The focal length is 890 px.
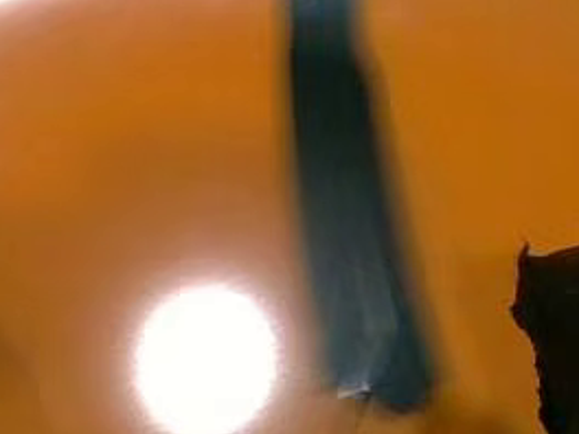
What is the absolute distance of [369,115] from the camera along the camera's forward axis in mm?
144

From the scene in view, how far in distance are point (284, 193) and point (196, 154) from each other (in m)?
0.014

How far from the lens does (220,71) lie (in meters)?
0.140

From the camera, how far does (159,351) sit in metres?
0.114

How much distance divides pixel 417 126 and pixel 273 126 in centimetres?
2.4

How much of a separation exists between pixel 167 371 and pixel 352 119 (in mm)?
52

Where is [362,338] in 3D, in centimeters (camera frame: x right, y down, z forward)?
(0.9, 1.6, 12.2)

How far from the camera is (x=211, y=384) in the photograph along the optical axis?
0.374 feet

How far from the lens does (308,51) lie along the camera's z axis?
0.483 ft

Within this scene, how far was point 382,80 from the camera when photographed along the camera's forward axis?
148 millimetres

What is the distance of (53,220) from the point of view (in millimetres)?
120

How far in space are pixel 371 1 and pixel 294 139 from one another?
0.108 feet

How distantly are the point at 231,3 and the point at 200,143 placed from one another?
0.092 ft

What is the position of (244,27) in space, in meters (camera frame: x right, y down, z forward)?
(-0.008, -0.031, 0.146)

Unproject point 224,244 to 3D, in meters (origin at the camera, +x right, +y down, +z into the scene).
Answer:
(-0.009, 0.004, 0.125)

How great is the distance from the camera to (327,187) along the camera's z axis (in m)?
0.134

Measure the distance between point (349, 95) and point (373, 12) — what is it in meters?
0.018

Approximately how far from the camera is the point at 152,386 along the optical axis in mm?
112
